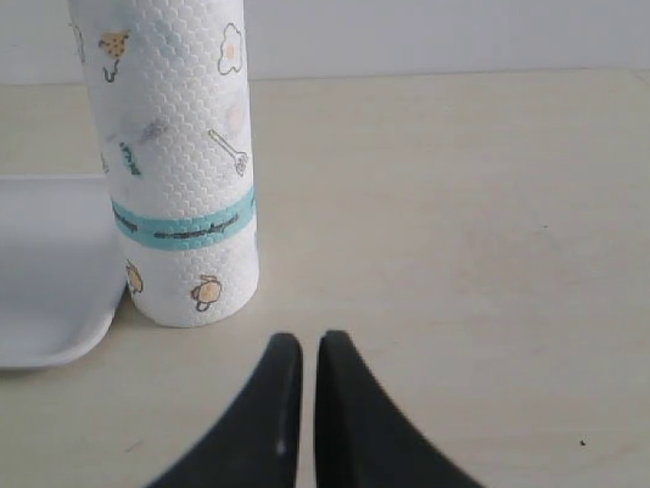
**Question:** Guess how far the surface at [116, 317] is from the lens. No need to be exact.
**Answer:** 38 centimeters from the camera.

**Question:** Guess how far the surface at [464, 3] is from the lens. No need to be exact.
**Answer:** 63 centimeters from the camera.

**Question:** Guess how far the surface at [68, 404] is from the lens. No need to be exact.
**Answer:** 33 centimeters from the camera.

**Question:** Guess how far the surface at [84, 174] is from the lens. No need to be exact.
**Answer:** 50 centimeters from the camera.

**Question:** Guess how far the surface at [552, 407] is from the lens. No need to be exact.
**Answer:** 32 centimeters from the camera.

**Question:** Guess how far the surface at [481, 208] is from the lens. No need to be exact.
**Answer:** 47 centimeters from the camera.

